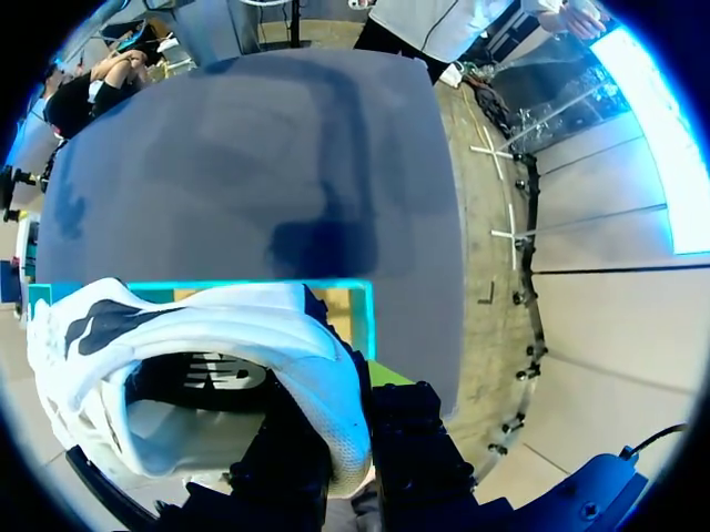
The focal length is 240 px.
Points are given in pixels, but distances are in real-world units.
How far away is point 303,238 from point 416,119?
38.8 centimetres

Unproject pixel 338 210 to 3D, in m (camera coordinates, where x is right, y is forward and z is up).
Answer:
(-0.026, 0.424, 0.114)

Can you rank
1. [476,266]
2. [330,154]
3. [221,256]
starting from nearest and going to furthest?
[221,256], [330,154], [476,266]

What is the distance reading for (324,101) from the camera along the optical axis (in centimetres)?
42.7

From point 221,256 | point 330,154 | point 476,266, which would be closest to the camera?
point 221,256

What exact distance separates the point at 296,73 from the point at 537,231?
1.578 meters

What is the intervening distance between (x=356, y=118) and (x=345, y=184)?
0.172m

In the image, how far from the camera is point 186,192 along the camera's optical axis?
1.248 feet

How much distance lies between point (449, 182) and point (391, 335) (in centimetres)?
34.9

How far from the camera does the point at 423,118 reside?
1.508ft

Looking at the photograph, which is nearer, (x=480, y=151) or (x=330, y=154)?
(x=330, y=154)

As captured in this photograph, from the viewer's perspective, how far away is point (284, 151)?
1.353 feet

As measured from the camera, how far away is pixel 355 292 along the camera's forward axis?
38.1 cm

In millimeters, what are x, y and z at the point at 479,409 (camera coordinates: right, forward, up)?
(920, 1307, -1005)

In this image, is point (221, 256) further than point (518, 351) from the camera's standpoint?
No

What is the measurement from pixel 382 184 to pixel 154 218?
1.635ft

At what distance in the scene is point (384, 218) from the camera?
1.430ft

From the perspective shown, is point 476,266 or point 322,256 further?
point 476,266

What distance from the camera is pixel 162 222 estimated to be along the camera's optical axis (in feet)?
1.215

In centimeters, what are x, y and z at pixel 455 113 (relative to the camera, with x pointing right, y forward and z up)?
(76.6, 134.4, 118.3)

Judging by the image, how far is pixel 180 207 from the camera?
1.239ft

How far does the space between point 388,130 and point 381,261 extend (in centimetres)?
29.3

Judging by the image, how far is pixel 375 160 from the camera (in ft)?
1.436
